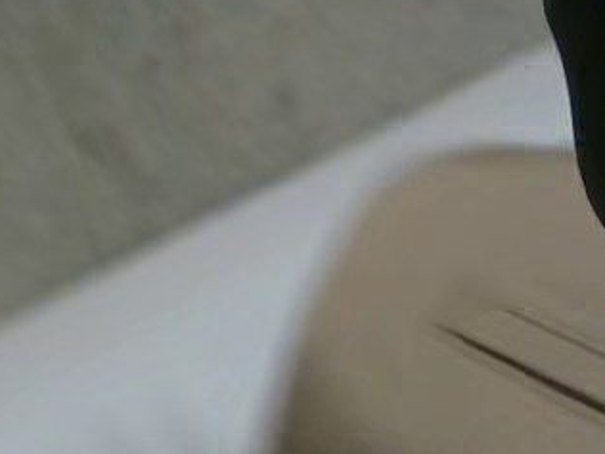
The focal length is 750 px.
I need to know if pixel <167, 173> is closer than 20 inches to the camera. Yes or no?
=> No.
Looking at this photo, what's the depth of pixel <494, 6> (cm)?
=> It's about 82.8 centimeters away.
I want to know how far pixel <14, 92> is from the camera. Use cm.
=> Its depth is about 58.4 centimeters.
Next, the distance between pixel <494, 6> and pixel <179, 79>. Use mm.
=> They're about 379 millimeters apart.
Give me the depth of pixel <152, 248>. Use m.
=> That's 0.654 meters.
